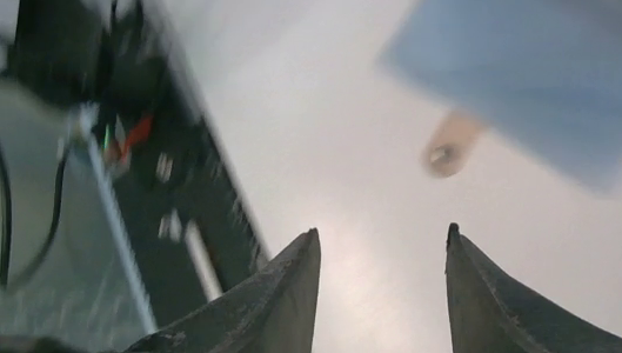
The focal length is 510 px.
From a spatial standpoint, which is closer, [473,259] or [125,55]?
[473,259]

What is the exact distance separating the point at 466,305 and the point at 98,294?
0.465 meters

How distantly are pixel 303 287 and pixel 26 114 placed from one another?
58.4 centimetres

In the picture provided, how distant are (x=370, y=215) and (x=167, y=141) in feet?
0.711

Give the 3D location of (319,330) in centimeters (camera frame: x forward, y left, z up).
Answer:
(39.1, -0.7, -11.8)

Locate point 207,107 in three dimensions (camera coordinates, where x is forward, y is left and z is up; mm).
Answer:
(489, 93, 63)

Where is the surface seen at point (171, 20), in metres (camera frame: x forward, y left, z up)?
(0.534, 0.137, 0.156)

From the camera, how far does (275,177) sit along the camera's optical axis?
0.437 meters

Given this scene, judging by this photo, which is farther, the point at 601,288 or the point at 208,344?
the point at 601,288

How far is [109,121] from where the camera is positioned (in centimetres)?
53.8

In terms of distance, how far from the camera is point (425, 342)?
0.350 m

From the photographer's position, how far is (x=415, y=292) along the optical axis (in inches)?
14.18

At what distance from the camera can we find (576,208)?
1.040ft

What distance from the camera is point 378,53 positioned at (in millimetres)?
413

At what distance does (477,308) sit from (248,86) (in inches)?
15.78

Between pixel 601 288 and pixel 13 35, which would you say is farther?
pixel 13 35

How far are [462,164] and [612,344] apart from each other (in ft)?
0.993

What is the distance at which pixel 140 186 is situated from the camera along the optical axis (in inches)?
19.82

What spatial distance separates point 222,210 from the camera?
1.489 ft

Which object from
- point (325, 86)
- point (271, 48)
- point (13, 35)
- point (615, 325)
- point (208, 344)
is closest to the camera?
point (208, 344)

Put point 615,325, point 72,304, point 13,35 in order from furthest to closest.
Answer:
point 72,304, point 13,35, point 615,325

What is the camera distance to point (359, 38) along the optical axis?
425 mm

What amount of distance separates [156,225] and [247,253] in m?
0.101
